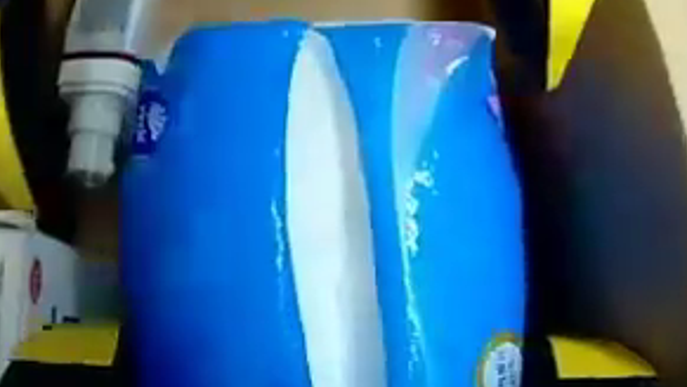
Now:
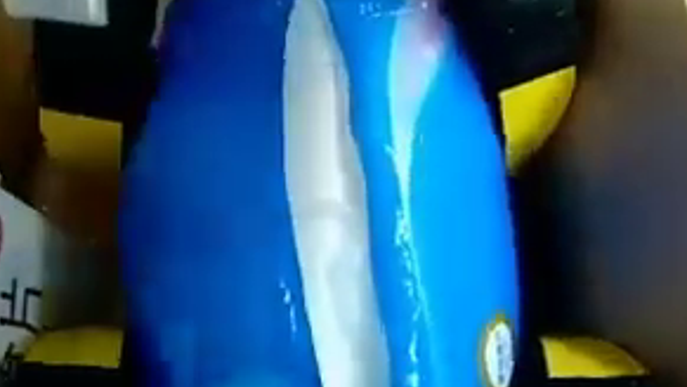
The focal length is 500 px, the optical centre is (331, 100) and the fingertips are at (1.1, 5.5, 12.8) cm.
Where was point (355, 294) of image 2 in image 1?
[355, 321]
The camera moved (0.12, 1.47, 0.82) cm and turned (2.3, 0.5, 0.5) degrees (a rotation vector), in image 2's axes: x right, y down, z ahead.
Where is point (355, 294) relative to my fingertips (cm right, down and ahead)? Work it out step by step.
Same point in image 1: (355, 321)
Lens distortion: too large to triangulate
Depth ≈ 7.2 cm
Right of the camera ≈ 0.4 cm
Down from the camera ≈ 3.0 cm
From the fingertips = (right, down, depth) - fingertips = (0.4, 3.0, 7.2) - (1.1, 5.5, 12.8) = (-0.7, -2.5, -5.6) cm
Between the fingers? no
